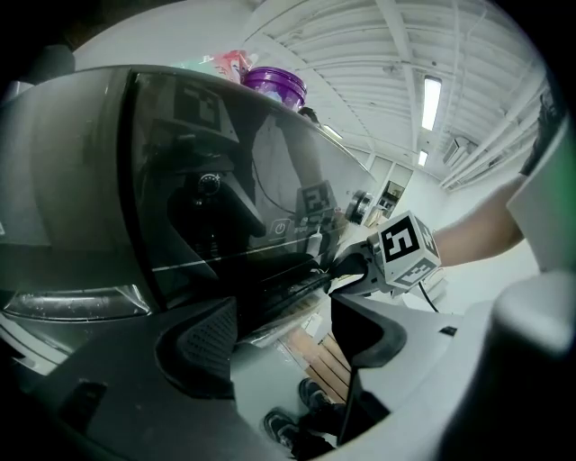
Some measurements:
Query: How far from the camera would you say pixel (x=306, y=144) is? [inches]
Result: Pixel (x=306, y=144) sits about 3.1 inches away.
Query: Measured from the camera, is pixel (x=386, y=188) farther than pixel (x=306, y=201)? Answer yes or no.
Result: yes
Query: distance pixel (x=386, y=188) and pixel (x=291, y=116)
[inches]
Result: Straight line: 225.0 inches.
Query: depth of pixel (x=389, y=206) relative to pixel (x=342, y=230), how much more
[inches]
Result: 153.4 inches behind.
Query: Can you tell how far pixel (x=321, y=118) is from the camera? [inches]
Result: Looks like 134.0 inches.
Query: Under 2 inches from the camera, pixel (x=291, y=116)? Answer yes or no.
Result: no
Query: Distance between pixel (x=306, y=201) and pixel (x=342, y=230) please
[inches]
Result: 5.3 inches
